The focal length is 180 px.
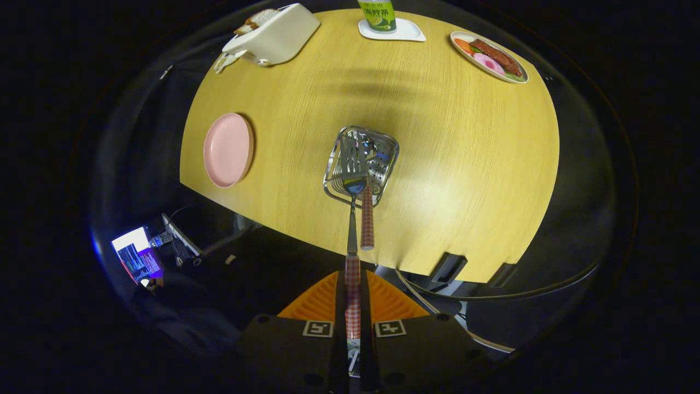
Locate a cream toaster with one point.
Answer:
(275,35)

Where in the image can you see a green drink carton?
[378,13]

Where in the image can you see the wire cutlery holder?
(383, 158)

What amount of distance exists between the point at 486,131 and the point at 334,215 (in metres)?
0.330

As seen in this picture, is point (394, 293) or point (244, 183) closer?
point (394, 293)

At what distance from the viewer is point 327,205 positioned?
0.335 m

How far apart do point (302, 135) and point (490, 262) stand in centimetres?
48.8

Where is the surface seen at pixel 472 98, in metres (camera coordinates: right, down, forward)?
(0.203, -0.207, 0.202)

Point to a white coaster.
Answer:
(407, 33)

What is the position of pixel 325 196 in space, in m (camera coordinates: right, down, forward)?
(-0.052, -0.016, 0.331)

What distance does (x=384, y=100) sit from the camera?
0.838ft

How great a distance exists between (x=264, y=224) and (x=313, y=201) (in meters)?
0.159

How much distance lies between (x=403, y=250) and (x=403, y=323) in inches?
10.64

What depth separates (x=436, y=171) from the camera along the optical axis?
26.5cm

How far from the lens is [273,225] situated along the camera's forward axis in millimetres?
388

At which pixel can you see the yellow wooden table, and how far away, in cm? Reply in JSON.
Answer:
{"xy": [465, 164], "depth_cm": 24.6}

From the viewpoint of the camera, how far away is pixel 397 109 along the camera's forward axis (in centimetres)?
25.3

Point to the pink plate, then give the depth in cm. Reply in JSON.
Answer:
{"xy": [228, 149], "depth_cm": 36.2}

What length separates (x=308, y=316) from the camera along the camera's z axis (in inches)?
3.04

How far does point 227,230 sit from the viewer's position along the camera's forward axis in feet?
3.950

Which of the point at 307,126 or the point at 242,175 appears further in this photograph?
the point at 242,175

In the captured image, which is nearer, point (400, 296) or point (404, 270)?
point (400, 296)

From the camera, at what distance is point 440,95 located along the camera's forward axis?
0.725 feet
